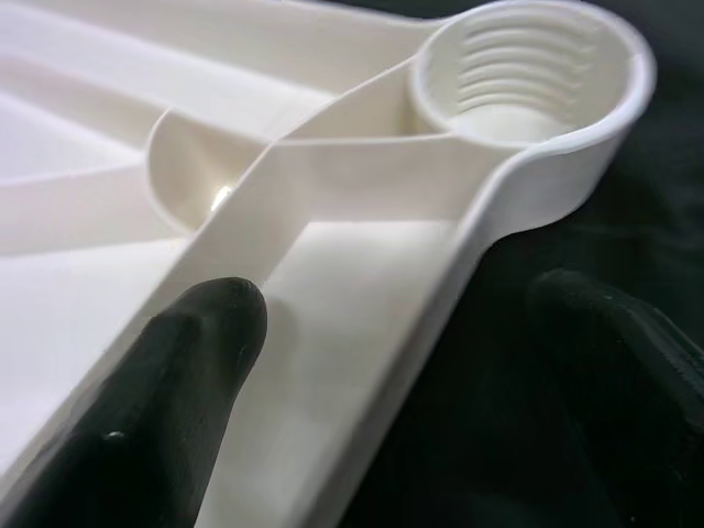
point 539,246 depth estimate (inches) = 4
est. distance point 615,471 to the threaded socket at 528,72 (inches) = 4
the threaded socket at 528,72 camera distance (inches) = 5
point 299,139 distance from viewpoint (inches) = 5
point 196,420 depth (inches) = 3
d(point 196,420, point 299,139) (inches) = 3
